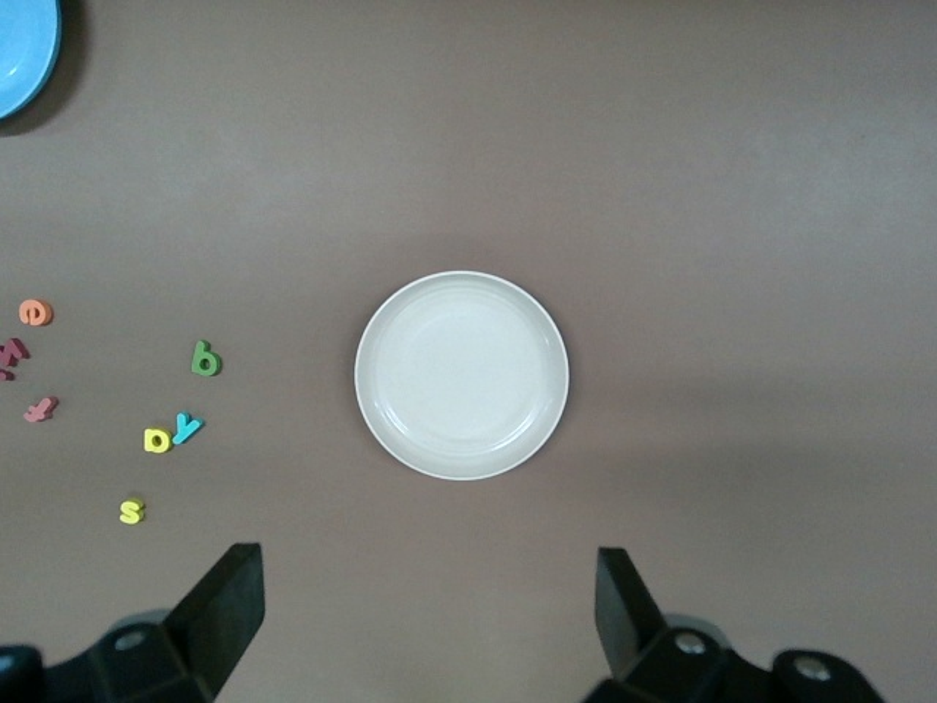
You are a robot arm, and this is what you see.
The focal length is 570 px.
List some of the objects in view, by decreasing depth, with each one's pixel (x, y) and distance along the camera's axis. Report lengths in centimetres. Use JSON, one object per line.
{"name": "yellow letter", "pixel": [132, 510], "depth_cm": 57.6}
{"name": "yellow letter", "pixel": [157, 440], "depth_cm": 57.2}
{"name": "green letter", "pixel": [205, 362], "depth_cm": 55.7}
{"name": "white plate", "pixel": [460, 375], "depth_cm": 54.7}

